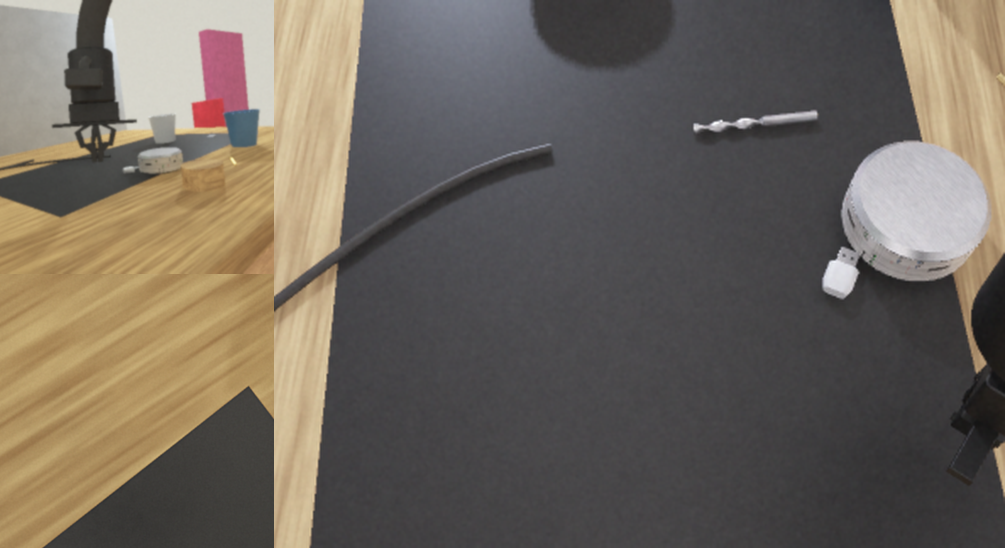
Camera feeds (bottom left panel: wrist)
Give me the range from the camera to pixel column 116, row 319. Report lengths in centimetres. 16.6cm
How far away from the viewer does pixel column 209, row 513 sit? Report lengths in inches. 6.2in
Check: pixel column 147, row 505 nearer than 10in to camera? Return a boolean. True
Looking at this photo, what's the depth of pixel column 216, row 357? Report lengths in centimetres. 16.5cm
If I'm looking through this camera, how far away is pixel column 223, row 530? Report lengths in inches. 6.2in
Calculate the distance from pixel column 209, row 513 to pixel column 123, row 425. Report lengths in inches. 2.1in
